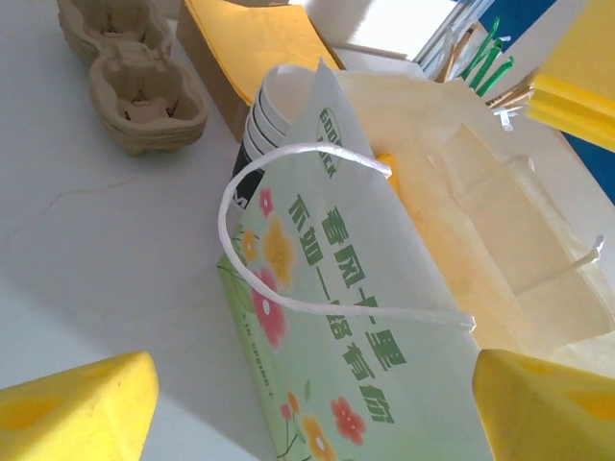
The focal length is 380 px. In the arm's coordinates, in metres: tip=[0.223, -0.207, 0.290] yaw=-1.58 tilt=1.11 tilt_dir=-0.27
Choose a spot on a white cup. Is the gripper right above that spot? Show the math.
White cup: pixel (286, 84)
Where the gripper would land: (157, 448)
Offset right in the picture: about 0.030 m
Offset up in the picture: about 0.274 m
Picture right, in the arm's axes = (cos(yaw), sin(yaw)) = (cos(-1.58), sin(-1.58)) = (-0.009, -1.000)
Picture up, in the arm's axes = (-sin(yaw), cos(yaw)) = (1.000, -0.009)
Move = offset right * picture right + offset up * picture up = 0.030 * (-0.009, -1.000) + 0.274 * (1.000, -0.009) = (0.274, -0.032) m
Goal = tip + move = (0.223, -0.207) + (0.274, -0.032) = (0.497, -0.239) m
Distance to move = sqrt(0.274^2 + (-0.032)^2) = 0.276 m
Lined up (within 0.02 m)? 0.276 >= 0.02, so no
